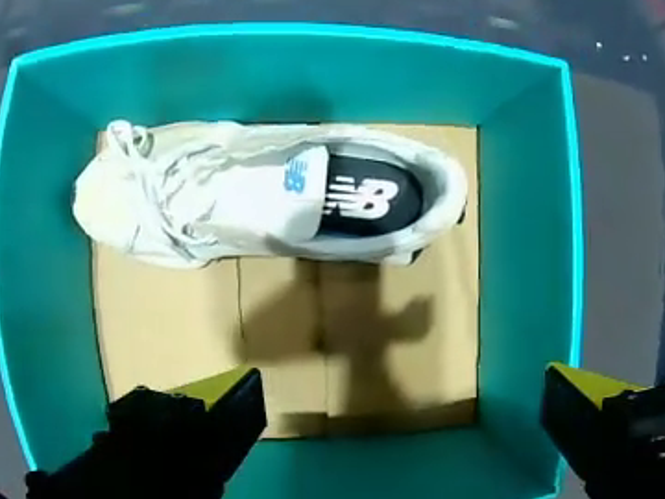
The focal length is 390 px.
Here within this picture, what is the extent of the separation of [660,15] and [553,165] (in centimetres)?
47.7

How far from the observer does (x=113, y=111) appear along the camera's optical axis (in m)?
0.269

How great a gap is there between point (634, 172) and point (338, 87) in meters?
0.363

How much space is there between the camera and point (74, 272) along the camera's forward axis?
27.9cm

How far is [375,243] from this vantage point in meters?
0.231

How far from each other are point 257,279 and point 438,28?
29.1 cm

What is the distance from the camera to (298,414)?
32.1cm

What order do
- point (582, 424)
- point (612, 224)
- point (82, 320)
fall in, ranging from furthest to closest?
point (612, 224) > point (82, 320) > point (582, 424)

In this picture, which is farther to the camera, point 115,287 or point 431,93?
point 115,287

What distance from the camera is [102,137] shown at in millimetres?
305

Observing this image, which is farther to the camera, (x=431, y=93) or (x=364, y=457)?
(x=364, y=457)

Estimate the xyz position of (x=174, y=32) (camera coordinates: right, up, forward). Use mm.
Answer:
(-93, 117, 182)

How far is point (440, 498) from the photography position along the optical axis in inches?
8.86

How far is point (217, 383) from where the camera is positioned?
0.103 metres

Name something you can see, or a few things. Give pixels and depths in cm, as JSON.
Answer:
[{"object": "shoe", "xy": [268, 194], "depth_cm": 22.1}]

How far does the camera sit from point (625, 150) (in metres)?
0.351

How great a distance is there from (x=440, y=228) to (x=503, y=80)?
11.4 cm

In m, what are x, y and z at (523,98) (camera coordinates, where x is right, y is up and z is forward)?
(0.135, 0.110, 0.245)
